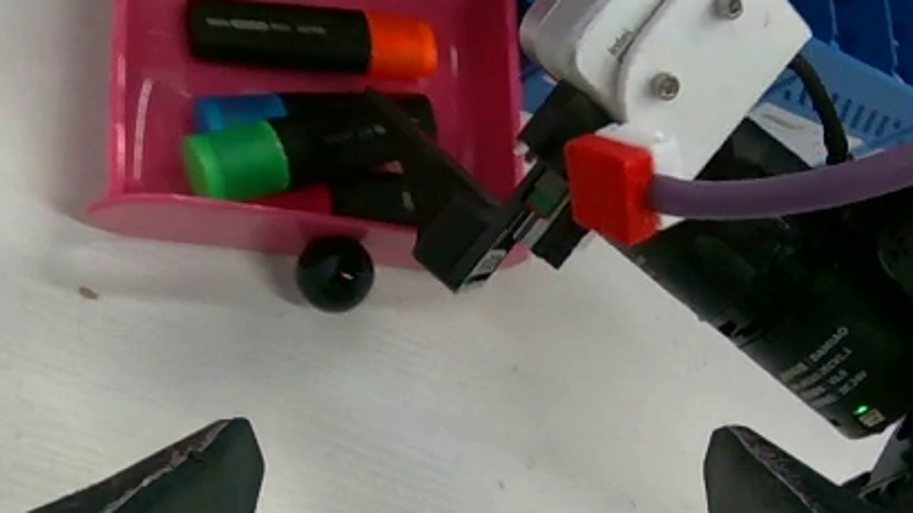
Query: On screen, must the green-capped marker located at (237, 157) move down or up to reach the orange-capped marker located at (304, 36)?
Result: up
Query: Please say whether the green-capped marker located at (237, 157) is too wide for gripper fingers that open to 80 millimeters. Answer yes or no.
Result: no
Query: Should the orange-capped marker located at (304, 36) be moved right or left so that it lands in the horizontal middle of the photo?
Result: right
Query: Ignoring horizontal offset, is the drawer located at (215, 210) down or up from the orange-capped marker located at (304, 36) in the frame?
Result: down
